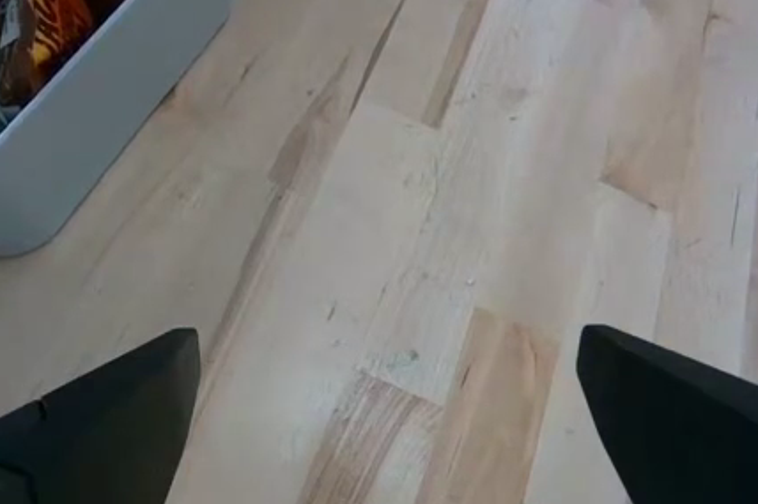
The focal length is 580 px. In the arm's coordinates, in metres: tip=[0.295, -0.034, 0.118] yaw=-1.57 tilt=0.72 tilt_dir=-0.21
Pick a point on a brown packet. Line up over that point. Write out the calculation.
Brown packet: at (48, 23)
Spot straight below the gripper: (306, 409)
Gap right in the picture ≈ -0.096 m
Gap up in the picture ≈ 0.112 m
Picture right, in the arm's axes = (cos(yaw), sin(yaw)) = (cos(-1.57), sin(-1.57)) = (0.001, -1.000)
Picture up, in the arm's axes = (-sin(yaw), cos(yaw)) = (1.000, 0.001)
Move = gap right · picture right + gap up · picture up = -0.096 · (0.001, -1.000) + 0.112 · (1.000, 0.001) = (0.112, 0.096) m
Goal = tip + move = (0.295, -0.034) + (0.112, 0.096) = (0.407, 0.062) m
Distance to move = √(0.112² + 0.096²) = 0.148 m
Lined up to begin with (within 0.02 m)? 0.148 ≥ 0.02, so no
